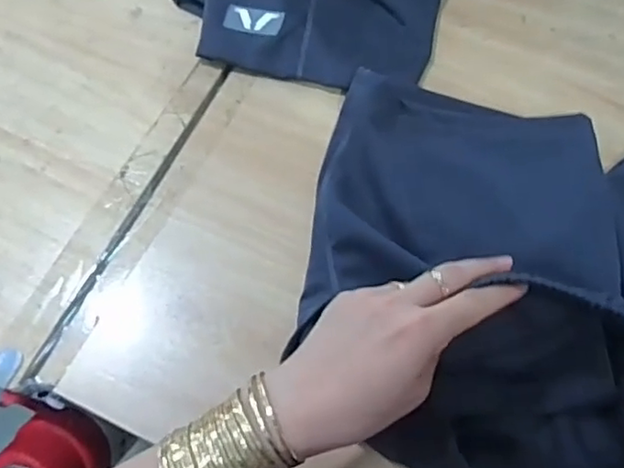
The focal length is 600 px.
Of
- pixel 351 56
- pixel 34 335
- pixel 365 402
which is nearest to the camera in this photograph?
pixel 365 402

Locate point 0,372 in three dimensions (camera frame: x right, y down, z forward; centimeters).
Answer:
(-23.8, 10.4, 47.2)

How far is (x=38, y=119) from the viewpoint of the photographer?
55.4cm

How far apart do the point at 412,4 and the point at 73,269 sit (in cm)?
39.7

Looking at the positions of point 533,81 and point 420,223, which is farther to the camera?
point 533,81

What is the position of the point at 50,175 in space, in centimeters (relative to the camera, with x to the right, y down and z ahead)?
(-23.1, -5.3, 53.3)

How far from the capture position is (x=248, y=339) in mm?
479

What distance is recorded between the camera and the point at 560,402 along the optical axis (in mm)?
434

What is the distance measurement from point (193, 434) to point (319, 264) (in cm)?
19.2

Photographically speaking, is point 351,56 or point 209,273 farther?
point 351,56

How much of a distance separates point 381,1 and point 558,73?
184 millimetres

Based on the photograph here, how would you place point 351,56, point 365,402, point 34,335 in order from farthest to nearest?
point 351,56 > point 34,335 > point 365,402

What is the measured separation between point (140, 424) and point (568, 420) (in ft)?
1.021

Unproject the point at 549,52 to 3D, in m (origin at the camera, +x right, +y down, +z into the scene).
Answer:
(0.230, -0.177, 0.572)

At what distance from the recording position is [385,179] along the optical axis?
1.673ft

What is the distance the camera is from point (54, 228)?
1.687 feet

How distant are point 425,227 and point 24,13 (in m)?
0.452

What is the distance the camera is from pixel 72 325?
48.4 centimetres

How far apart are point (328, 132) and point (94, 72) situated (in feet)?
0.772

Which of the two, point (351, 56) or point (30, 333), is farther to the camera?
point (351, 56)

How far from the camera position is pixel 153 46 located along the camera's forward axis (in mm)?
584

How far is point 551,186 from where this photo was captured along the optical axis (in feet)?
1.659

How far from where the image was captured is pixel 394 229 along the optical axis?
49.6 centimetres
